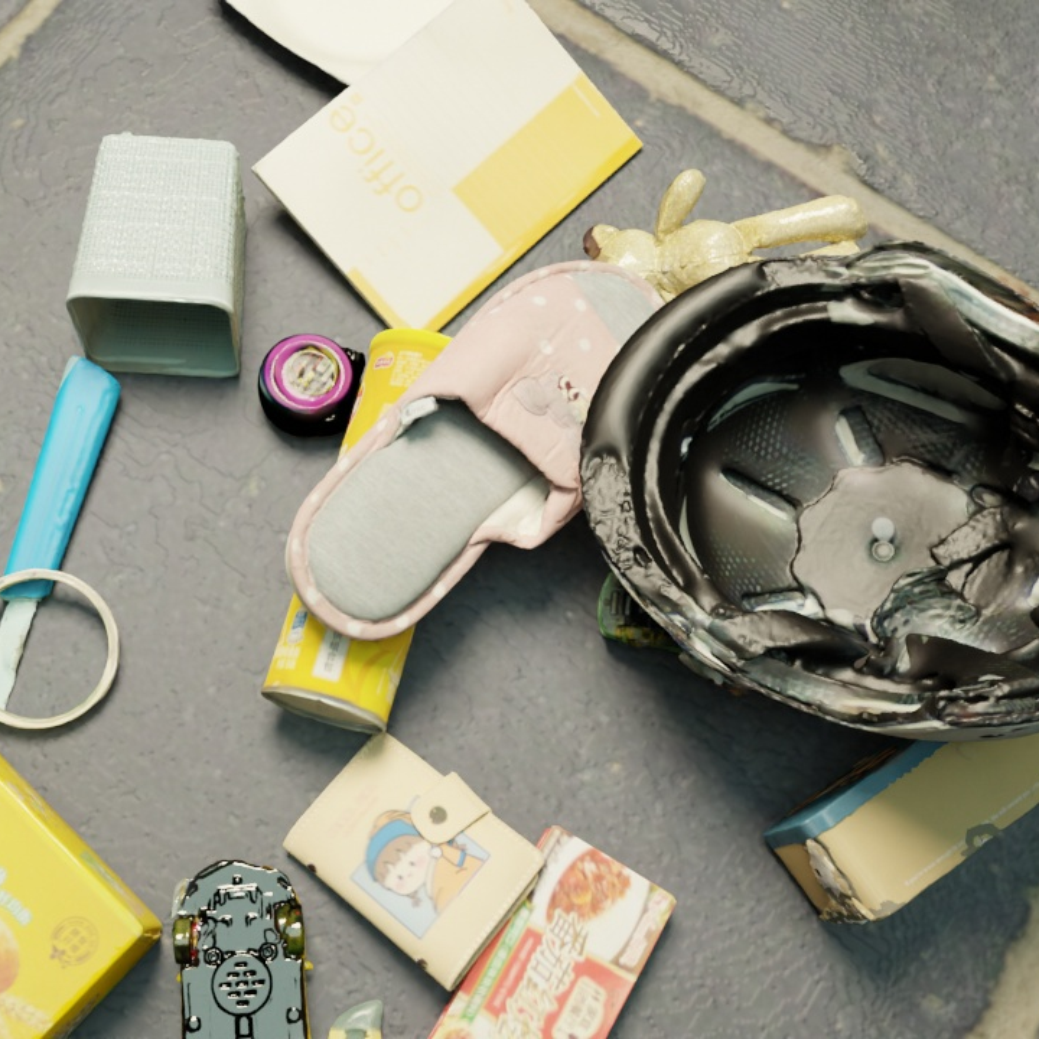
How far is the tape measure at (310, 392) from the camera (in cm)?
76.0
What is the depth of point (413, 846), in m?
0.674
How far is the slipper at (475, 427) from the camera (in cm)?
68.4
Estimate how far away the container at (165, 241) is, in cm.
75.6
